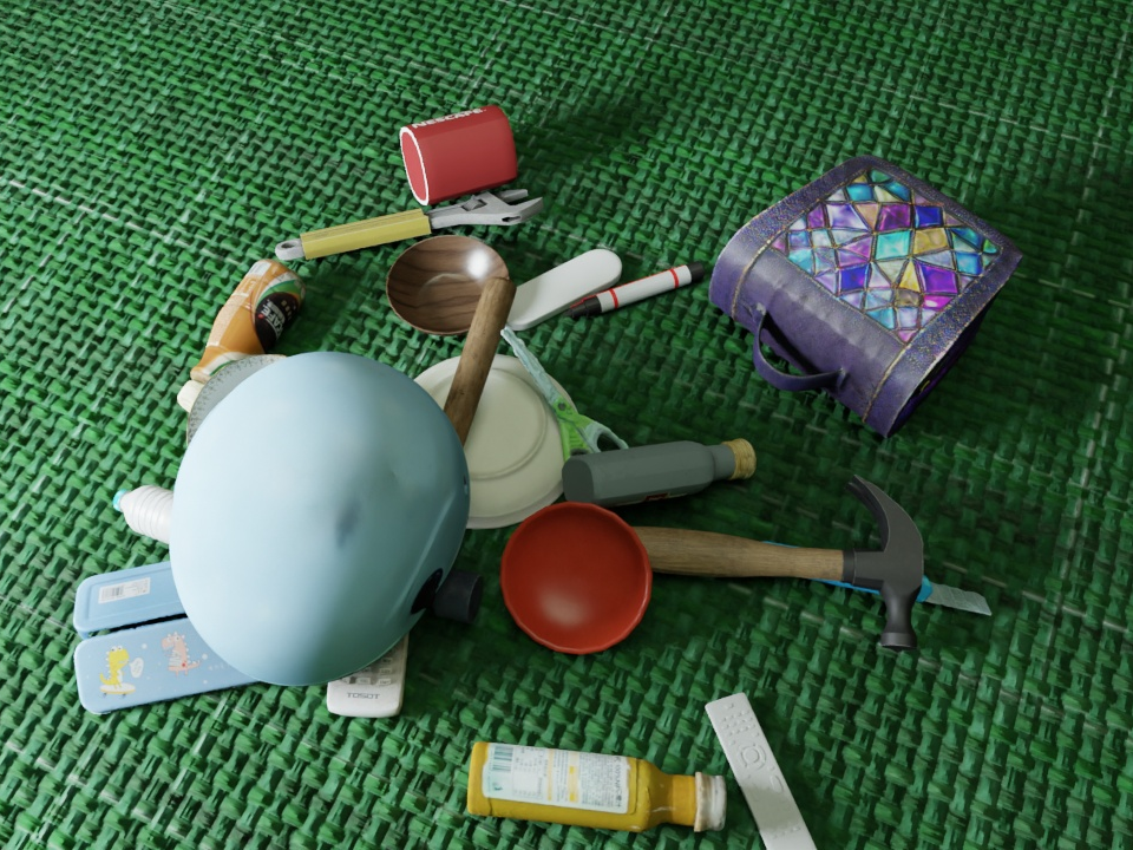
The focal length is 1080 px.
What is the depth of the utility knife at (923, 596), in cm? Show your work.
Opposite edges: (769, 543), (978, 593)
Physical size across the line of sight ≈ 17.6 cm
Size in the image = √((978 − 769)² + (593 − 543)²) = 215 px
Distance = focal length × physical size / size in the image = 1080 × 17.6 / 215 = 88.4 cm
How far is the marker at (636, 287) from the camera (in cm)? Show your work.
Opposite edges: (566, 314), (705, 268)
Physical size across the line of sight ≈ 14.3 cm
Size in the image = √((705 − 566)² + (314 − 268)²) = 146 px
Distance = focal length × physical size / size in the image = 1080 × 14.3 / 146 = 105.8 cm
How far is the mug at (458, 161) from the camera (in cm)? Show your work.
Opposite edges: (405, 169), (513, 140)
Physical size across the line of sight ≈ 11.6 cm
Size in the image = √((513 − 405)² + (169 − 140)²) = 112 px
Distance = focal length × physical size / size in the image = 1080 × 11.6 / 112 = 111.9 cm
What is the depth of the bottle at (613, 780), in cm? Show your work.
Opposite edges: (468, 777), (725, 803)
Physical size across the line of sight ≈ 19.2 cm
Size in the image = √((725 − 468)² + (803 − 777)²) = 258 px
Distance = focal length × physical size / size in the image = 1080 × 19.2 / 258 = 80.4 cm
